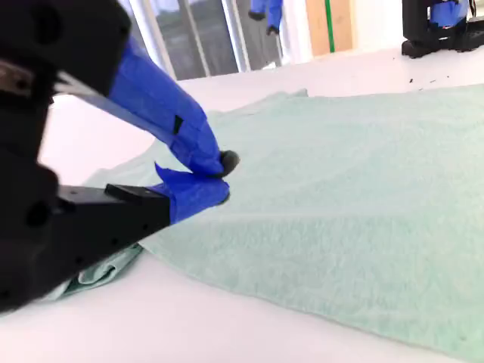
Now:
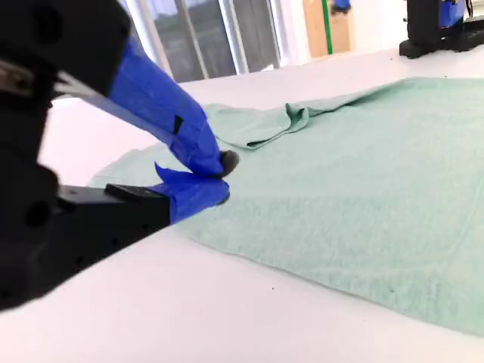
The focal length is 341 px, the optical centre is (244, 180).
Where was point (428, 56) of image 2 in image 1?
[430, 56]
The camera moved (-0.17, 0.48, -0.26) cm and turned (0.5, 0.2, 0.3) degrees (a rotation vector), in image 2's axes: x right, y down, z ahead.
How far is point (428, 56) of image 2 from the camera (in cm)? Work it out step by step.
Match in image 1: (430, 56)
Lens distortion: small
Without the rotation = (430, 56) rotated by (-0.5, -0.2, -0.3) degrees = (427, 59)
Parallax in y = 59 − 56 = 3 px, too small to triangulate
Depth by eye ≈ 51.4 cm
